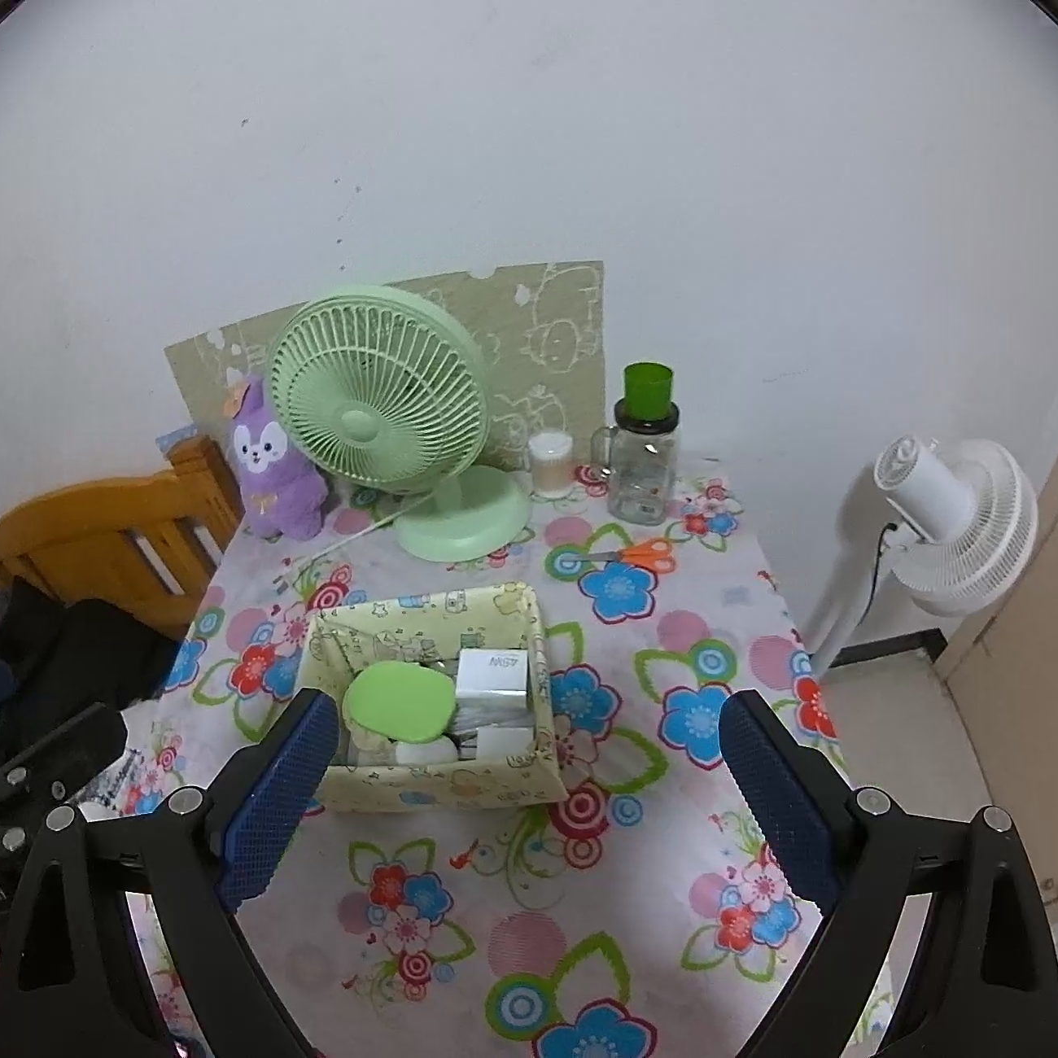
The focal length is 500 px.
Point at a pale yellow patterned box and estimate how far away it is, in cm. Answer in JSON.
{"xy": [442, 788], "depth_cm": 31.9}
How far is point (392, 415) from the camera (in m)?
0.397
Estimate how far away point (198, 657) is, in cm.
50.3
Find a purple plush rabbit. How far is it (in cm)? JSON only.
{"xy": [269, 468], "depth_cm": 56.9}
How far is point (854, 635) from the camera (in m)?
1.119
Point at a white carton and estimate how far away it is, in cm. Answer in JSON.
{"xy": [491, 673], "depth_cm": 39.1}
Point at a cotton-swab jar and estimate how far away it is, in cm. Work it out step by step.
Pixel: (548, 462)
Opposite edges: (549, 430), (555, 497)
Apparent span = sqrt((555 - 549)^2 + (497 - 430)^2) = 67 px
True span ≈ 8.6 cm
Distance = focal length * true span / apparent span = 500 * 8.6 / 67 = 64.2 cm
